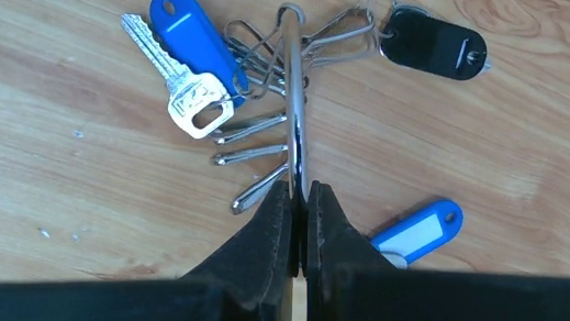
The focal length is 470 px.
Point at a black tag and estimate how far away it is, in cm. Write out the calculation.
Pixel: (428, 45)
Opposite edges: (425, 71), (443, 21)
Span in the image = sqrt((443 - 425)**2 + (71 - 21)**2) = 53 px
Real span ~ 2.1 cm
Depth = focal length * real span / span in the image = 470 * 2.1 / 53 = 18.6 cm
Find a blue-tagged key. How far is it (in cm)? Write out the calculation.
Pixel: (186, 30)
Opposite edges: (180, 61), (219, 33)
Span in the image = sqrt((219 - 180)**2 + (61 - 33)**2) = 48 px
Real span ~ 1.7 cm
Depth = focal length * real span / span in the image = 470 * 1.7 / 48 = 16.6 cm
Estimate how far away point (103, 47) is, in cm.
17.2
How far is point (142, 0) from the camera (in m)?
0.172
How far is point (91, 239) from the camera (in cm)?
18.2
